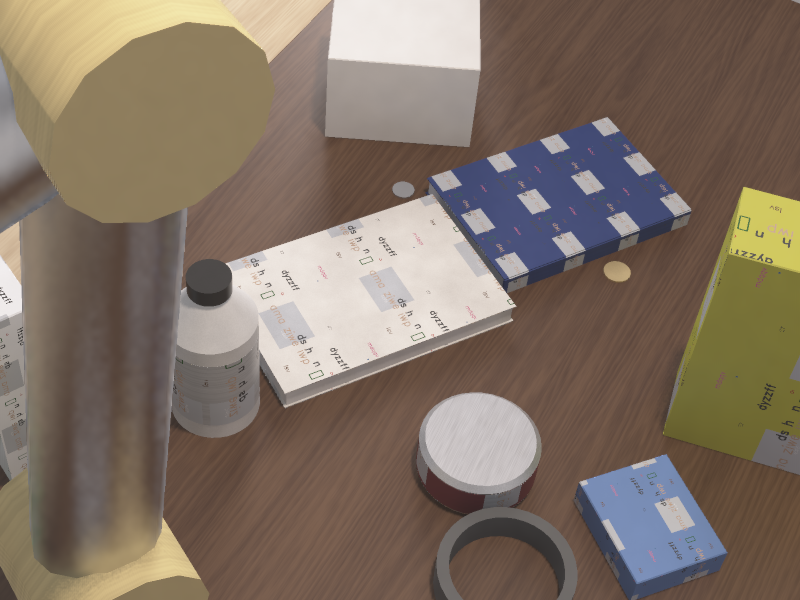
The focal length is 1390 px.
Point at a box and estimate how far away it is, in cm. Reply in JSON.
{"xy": [649, 527], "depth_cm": 93.1}
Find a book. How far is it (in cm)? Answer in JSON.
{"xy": [367, 298], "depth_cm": 105.5}
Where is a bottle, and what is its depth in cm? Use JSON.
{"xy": [216, 354], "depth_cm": 91.3}
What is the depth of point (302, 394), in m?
1.006
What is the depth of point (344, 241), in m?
1.091
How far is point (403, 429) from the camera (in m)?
1.000
